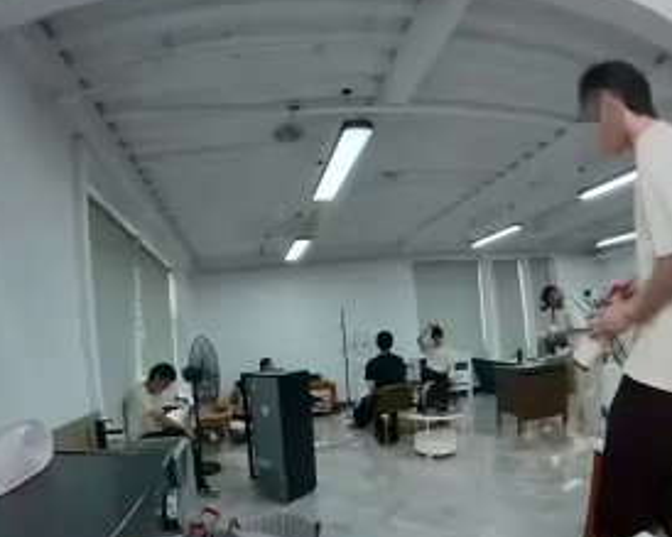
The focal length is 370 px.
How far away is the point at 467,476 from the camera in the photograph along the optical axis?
9.757 ft

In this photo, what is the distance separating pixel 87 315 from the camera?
1730 millimetres

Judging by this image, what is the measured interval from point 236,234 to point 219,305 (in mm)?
974

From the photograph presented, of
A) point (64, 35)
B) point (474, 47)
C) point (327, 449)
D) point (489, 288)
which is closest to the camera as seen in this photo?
point (64, 35)

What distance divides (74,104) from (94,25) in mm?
479

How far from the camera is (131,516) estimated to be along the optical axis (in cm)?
29.4

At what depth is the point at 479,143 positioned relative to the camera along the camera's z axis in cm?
358.1

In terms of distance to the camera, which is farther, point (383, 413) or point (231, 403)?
point (231, 403)

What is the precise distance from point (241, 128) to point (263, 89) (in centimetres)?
46.0

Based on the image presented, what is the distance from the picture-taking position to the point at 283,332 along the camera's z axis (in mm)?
4857

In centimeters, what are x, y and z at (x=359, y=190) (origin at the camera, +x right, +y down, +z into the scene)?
(27.0, -86.9, 430.4)

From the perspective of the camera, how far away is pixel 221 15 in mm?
1689

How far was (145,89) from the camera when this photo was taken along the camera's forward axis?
2021mm

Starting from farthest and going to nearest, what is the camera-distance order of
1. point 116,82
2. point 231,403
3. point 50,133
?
point 231,403
point 116,82
point 50,133

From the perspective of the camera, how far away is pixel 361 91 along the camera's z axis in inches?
101.59

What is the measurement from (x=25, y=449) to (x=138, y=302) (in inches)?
137.69

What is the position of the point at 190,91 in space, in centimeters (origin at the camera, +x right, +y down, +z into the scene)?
(-83.8, -114.9, 217.5)

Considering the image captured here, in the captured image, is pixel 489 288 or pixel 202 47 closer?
pixel 202 47

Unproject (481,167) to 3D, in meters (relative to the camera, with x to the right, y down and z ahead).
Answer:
(1.561, -1.076, 4.121)

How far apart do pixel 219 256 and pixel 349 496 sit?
3380 mm

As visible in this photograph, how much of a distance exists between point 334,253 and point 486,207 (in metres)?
2.165

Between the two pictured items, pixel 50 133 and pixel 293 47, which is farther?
pixel 293 47

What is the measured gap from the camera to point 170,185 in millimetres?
3312
